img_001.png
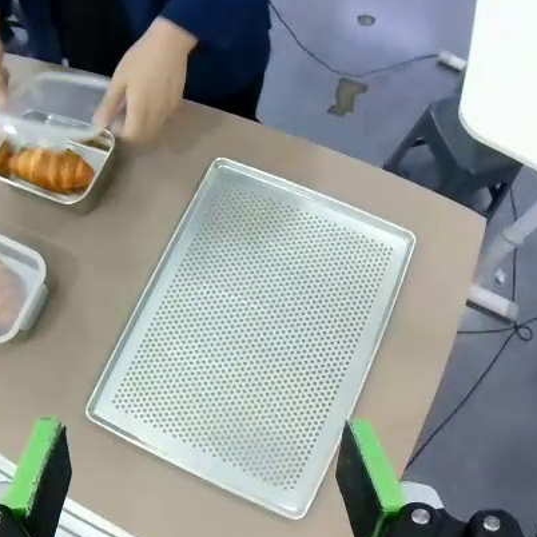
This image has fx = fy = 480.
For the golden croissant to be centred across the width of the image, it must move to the right.
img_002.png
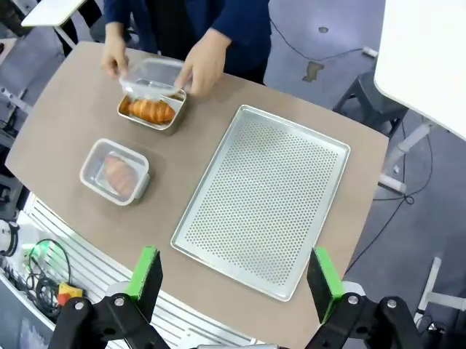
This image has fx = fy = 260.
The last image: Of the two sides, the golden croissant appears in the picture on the left.
